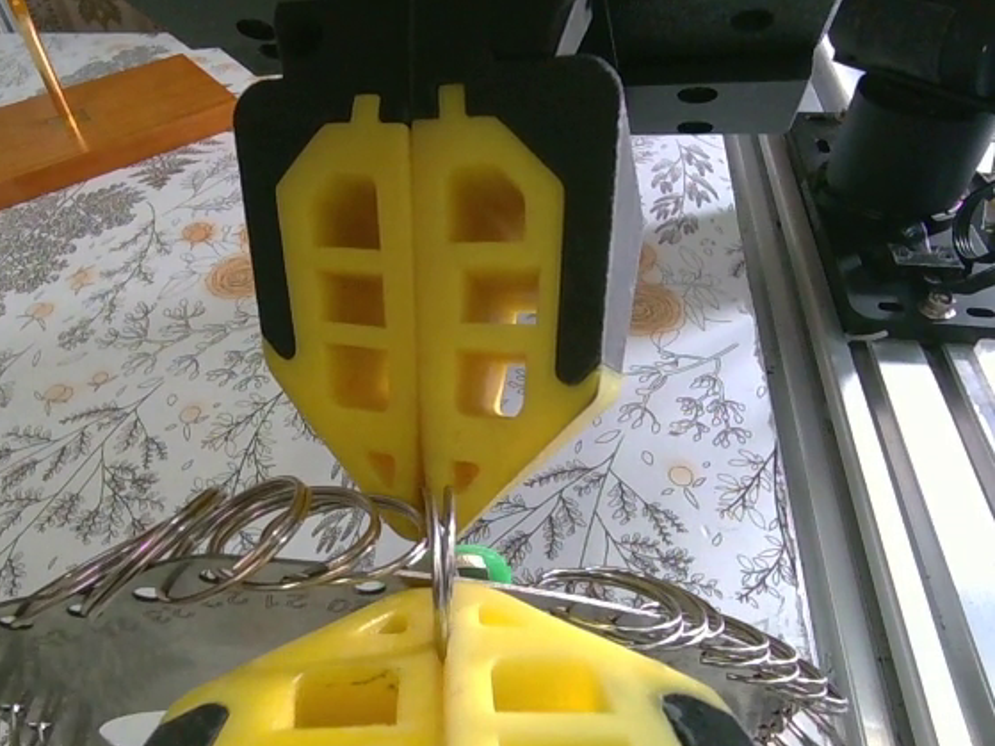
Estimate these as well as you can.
| distance, fingertips to the metal strip located at (937,721) | 7.3 in |
